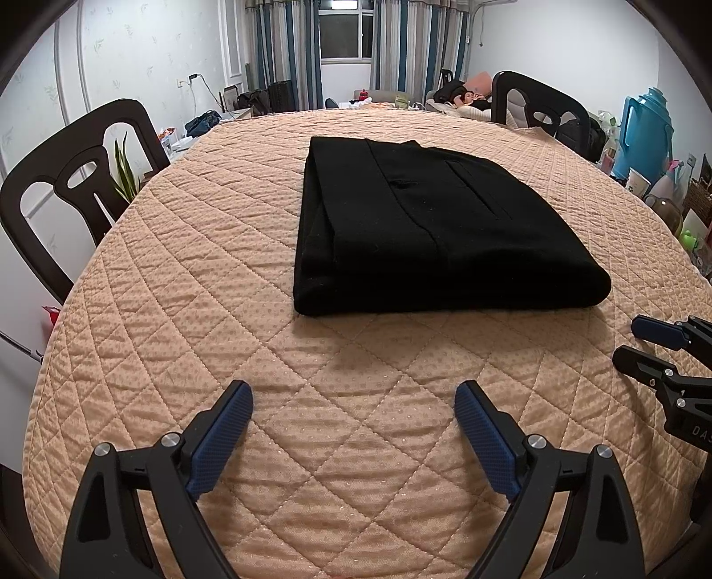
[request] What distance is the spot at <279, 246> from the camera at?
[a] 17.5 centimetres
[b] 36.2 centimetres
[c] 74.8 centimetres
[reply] [a] 17.5 centimetres
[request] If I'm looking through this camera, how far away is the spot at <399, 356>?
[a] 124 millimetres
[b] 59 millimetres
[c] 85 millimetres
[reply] [a] 124 millimetres
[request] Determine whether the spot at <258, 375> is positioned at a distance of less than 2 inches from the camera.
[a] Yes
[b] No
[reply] [b] No
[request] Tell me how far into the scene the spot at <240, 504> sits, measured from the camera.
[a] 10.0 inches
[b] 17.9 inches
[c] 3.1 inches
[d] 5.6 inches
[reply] [c] 3.1 inches
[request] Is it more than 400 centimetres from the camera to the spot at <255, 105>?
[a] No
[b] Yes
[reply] [a] No
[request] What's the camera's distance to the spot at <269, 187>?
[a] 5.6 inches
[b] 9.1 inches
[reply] [b] 9.1 inches
